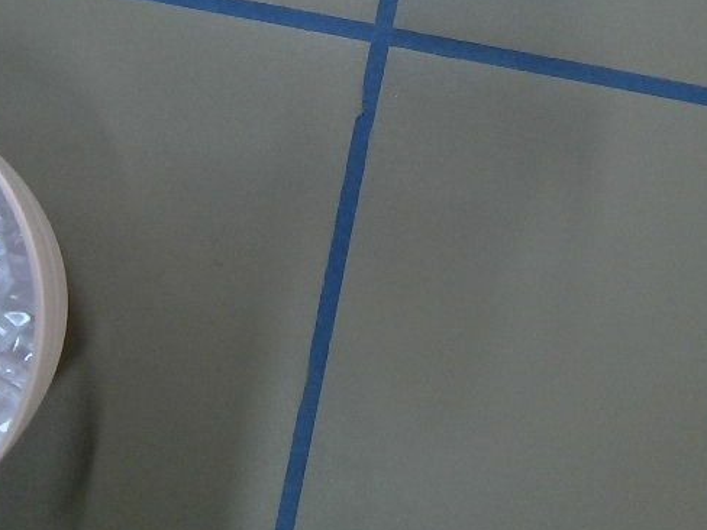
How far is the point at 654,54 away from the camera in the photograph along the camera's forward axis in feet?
1.173

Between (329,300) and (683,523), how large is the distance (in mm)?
224

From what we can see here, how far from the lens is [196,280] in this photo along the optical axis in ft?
1.188

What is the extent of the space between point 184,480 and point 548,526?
0.197 m

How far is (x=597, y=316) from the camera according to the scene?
362mm

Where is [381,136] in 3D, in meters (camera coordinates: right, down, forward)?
(0.015, -0.069, 0.360)

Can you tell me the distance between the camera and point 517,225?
361mm

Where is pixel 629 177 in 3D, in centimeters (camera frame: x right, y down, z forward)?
(14.9, -4.7, 36.0)

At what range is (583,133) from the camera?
35.9cm

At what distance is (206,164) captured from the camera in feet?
1.181

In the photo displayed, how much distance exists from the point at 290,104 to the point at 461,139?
9.4cm

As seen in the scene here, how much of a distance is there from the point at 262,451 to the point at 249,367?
1.79 inches

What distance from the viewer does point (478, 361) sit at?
363 millimetres

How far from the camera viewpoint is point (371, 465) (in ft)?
1.198

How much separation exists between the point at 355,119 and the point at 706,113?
0.622 ft

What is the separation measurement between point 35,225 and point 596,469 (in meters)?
0.304

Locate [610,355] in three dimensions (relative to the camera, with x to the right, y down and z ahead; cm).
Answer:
(13.8, 4.9, 36.3)

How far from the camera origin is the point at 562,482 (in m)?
0.365
